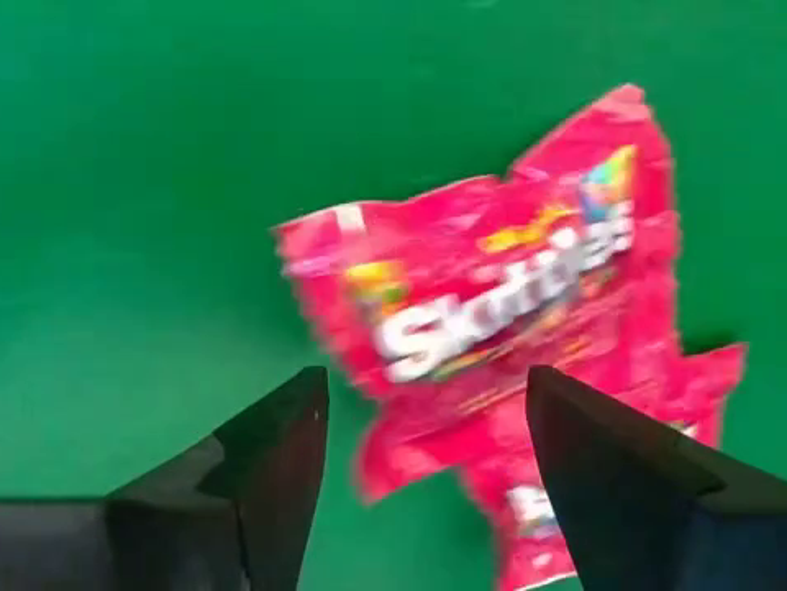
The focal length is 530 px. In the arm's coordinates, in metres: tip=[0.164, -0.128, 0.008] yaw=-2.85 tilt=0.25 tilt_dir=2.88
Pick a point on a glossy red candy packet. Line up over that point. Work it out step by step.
Glossy red candy packet: at (497, 312)
Spot straight below the gripper: (434, 392)
Offset right in the picture ≈ 0.011 m
Offset up in the picture ≈ 0.019 m
Picture right, in the arm's axes = (cos(yaw), sin(yaw)) = (cos(-2.85), sin(-2.85)) = (-0.958, -0.287)
Picture up, in the arm's axes = (-sin(yaw), cos(yaw)) = (0.287, -0.958)
Move = offset right · picture right + offset up · picture up = 0.011 · (-0.958, -0.287) + 0.019 · (0.287, -0.958) = (-0.005, -0.021) m
New position = tip + move = (0.164, -0.128) + (-0.005, -0.021) = (0.159, -0.149) m
Distance to move = √((-0.005)² + (-0.021)²) = 0.022 m
Lined up before moving (within 0.02 m)? 0.022 ≥ 0.02, so no
